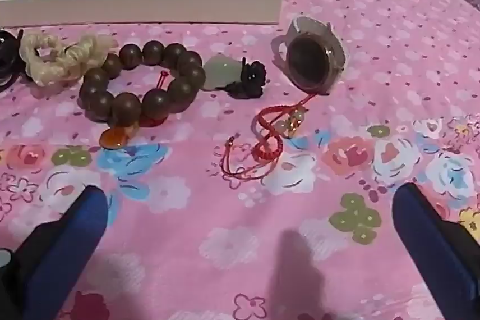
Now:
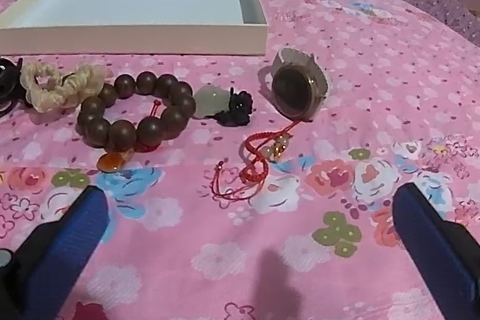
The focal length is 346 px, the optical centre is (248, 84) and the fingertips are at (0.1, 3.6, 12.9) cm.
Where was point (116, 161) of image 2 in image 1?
[120, 136]
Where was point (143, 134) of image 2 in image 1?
[148, 107]
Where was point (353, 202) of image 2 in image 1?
[372, 184]
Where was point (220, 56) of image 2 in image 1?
[232, 24]
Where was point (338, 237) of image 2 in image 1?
[356, 221]
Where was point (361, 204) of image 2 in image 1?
[381, 185]
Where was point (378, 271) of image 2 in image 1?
[397, 260]
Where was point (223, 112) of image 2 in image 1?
[235, 83]
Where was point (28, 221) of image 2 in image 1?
[26, 203]
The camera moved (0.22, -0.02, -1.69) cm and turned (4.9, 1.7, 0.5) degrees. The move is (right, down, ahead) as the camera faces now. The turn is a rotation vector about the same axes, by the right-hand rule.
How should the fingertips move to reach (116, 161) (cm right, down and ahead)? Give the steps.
Same point in image 1: (120, 136)
Lens distortion: too large to triangulate
Depth ≈ 22.5 cm
Right of the camera ≈ -9.2 cm
Down from the camera ≈ 5.4 cm
From the fingertips = (right, down, depth) - fingertips = (-9.2, 5.4, 22.5) - (0.1, 3.6, 12.9) = (-9.3, 1.8, 9.6) cm
Would the fingertips close on that exact spot? no
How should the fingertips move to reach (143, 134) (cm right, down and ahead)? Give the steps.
Same point in image 1: (148, 107)
Lens distortion: small
With the camera's turn undone = (148, 107) rotated by (-4.9, -1.7, -0.5) degrees = (136, 138)
Disparity in x = 136 - 143 = -7 px, too small to triangulate
Depth ≈ 23.0 cm
Right of the camera ≈ -7.3 cm
Down from the camera ≈ 3.4 cm
From the fingertips = (right, down, depth) - fingertips = (-7.3, 3.4, 23.0) - (0.1, 3.6, 12.9) = (-7.4, -0.2, 10.1) cm
Would the fingertips close on that exact spot? no
